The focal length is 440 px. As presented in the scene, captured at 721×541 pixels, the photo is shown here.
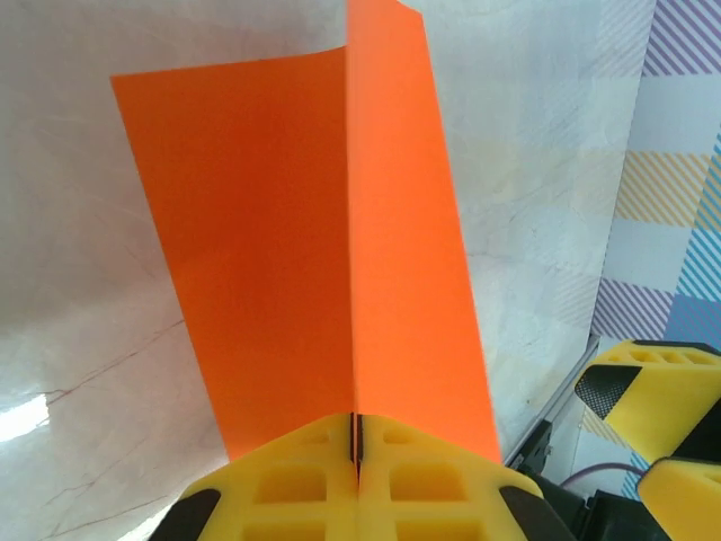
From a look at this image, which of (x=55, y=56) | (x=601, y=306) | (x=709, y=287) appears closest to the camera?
(x=55, y=56)

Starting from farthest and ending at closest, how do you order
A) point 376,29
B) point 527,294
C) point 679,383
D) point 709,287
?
point 709,287 → point 527,294 → point 679,383 → point 376,29

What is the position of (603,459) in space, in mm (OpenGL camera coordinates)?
(393, -296, -691)

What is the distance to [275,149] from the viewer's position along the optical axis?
13.3 centimetres

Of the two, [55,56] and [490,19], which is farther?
[490,19]

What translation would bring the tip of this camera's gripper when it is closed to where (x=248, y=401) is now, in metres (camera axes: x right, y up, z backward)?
(-0.035, -0.007, -0.051)

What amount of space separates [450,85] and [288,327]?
135mm

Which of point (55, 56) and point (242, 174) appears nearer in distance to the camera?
point (55, 56)

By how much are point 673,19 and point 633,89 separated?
0.115 m

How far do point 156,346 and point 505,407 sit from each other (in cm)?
33.2

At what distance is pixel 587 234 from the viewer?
453 mm

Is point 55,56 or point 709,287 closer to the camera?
point 55,56

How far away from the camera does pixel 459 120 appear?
0.215m

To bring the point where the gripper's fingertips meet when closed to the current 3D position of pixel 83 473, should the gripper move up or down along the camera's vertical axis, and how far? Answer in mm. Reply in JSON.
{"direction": "down", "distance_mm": 18}

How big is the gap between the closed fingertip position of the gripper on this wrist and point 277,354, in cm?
5.7

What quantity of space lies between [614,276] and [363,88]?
1.900 ft

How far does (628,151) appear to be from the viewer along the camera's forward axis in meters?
0.553

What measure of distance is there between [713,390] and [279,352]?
0.178 m

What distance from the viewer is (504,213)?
281 millimetres

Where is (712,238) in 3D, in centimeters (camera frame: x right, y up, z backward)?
(42.9, 4.0, -52.4)

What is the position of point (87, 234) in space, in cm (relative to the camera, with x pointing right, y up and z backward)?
(-6.3, 0.9, -10.3)

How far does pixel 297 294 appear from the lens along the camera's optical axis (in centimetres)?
14.3

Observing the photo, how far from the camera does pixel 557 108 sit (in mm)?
308

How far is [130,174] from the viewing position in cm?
10.7

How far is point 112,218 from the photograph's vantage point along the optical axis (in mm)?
106

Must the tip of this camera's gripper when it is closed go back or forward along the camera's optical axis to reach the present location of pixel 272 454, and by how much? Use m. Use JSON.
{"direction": "back", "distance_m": 0.021}

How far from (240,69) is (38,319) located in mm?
81
